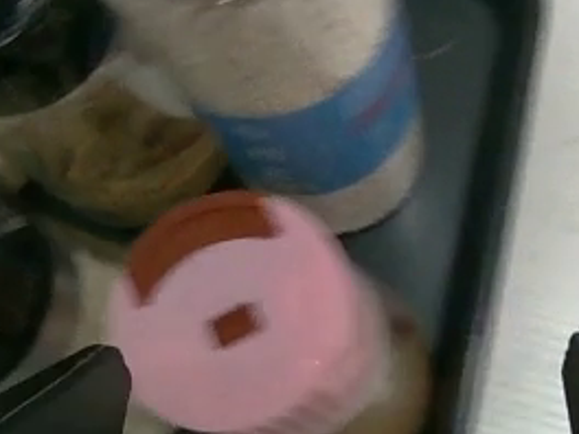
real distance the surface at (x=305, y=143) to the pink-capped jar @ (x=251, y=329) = 2.5 inches
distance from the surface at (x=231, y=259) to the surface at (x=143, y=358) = 0.9 inches
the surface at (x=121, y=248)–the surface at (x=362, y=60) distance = 5.1 inches
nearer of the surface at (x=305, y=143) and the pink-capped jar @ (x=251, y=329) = the pink-capped jar @ (x=251, y=329)
